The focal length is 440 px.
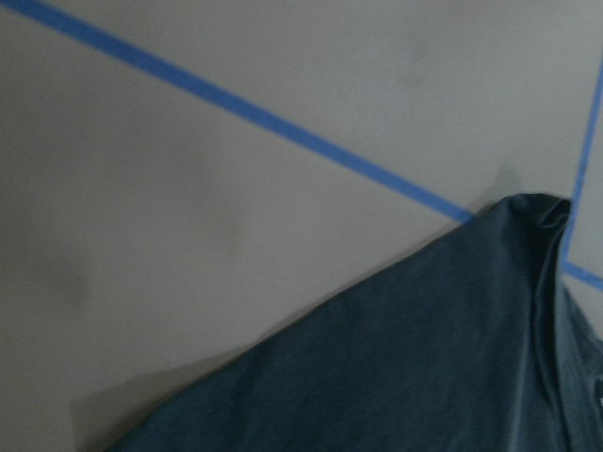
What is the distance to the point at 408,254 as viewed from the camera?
24.4 cm

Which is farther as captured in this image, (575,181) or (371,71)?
(575,181)

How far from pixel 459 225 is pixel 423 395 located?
9.9cm

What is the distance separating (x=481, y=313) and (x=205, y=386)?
0.163 metres

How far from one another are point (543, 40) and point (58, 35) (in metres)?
0.281

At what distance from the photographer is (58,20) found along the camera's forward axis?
0.175m

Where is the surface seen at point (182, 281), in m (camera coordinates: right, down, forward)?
(-0.053, 0.023, 0.196)

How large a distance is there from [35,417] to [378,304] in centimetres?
16.3

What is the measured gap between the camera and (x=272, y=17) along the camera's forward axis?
21.0 cm

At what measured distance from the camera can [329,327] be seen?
0.224 m

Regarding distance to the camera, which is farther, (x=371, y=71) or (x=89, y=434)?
(x=371, y=71)

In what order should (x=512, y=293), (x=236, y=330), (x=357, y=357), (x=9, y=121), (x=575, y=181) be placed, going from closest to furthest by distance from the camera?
(x=9, y=121), (x=236, y=330), (x=357, y=357), (x=512, y=293), (x=575, y=181)

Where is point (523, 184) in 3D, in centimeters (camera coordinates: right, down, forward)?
(14.0, -2.8, 27.6)

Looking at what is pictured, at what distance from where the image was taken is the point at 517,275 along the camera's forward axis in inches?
10.69

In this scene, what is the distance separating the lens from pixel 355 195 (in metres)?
0.230

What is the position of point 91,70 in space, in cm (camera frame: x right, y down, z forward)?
(-8.7, -6.5, 18.0)

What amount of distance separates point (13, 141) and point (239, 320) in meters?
0.119

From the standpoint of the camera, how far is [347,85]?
0.744 ft

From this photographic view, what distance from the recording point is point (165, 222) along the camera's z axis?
0.192 m

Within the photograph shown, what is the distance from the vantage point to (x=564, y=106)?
292 mm

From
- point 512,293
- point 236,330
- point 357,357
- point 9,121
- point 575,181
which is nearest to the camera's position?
point 9,121

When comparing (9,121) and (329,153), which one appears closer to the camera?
(9,121)

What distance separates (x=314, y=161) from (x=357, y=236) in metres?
0.046
